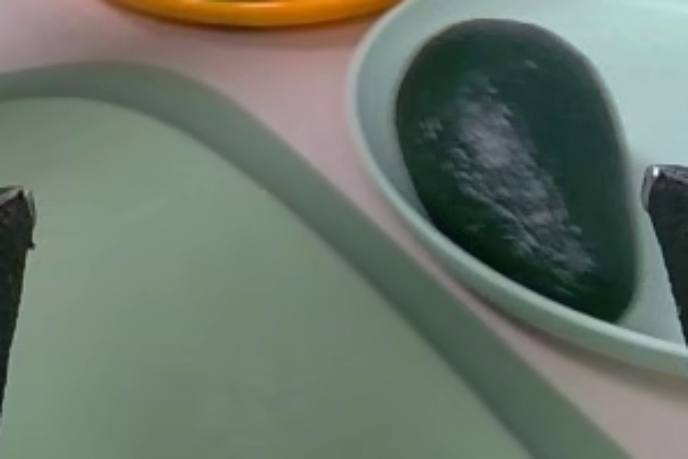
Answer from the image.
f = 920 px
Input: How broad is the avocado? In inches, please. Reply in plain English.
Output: I'd estimate 2.2 in.
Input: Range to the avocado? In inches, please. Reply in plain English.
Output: The avocado sits about 9.4 in away.
